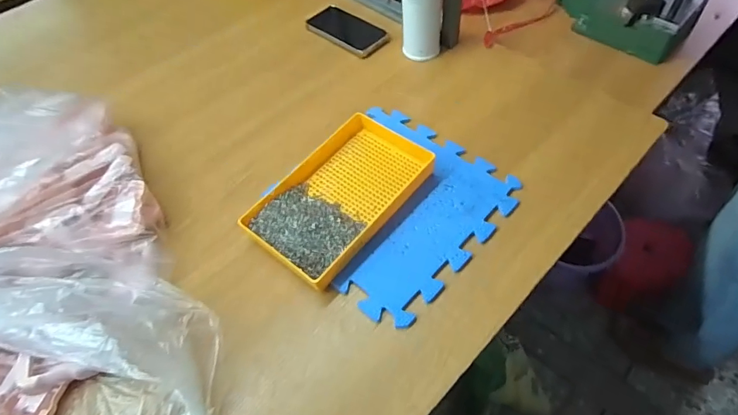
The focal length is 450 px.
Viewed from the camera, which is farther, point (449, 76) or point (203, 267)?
point (449, 76)

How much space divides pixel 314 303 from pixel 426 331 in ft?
0.467

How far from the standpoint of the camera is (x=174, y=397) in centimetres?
50.7

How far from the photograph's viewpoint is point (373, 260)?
1.910ft

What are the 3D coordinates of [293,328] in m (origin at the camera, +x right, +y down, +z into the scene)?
(-0.090, 0.146, 0.546)

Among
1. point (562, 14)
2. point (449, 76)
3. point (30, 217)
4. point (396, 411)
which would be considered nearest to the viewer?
point (396, 411)

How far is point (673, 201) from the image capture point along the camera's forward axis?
4.587 ft

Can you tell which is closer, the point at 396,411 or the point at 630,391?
the point at 396,411

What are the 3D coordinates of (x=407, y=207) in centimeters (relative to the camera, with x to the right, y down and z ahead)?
(5.5, 0.0, 62.3)

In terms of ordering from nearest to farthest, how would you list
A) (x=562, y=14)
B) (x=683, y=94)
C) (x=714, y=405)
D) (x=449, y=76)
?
(x=449, y=76) < (x=562, y=14) < (x=714, y=405) < (x=683, y=94)

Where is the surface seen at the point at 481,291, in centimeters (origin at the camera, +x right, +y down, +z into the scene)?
(14.1, 10.4, 55.2)

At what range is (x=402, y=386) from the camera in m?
0.491

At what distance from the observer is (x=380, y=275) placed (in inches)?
22.41

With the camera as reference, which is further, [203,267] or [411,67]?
[411,67]

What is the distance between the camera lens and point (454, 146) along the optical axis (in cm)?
69.4

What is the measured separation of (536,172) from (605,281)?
84.3 centimetres

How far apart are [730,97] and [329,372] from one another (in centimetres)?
230.0

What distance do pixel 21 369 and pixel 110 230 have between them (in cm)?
17.8

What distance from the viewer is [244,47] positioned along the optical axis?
90.9 centimetres

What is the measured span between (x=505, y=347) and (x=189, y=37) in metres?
0.974

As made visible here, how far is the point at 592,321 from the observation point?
1.302 metres

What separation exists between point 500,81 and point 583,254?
0.701m

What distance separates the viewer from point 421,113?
2.467 feet
